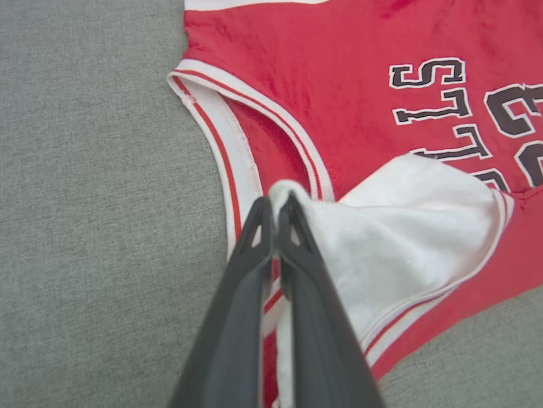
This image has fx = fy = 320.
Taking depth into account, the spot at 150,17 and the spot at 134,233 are 16 centimeters apart.
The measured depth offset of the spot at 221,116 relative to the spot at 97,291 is 3 centimeters.
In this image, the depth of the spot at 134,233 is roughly 17 centimeters.
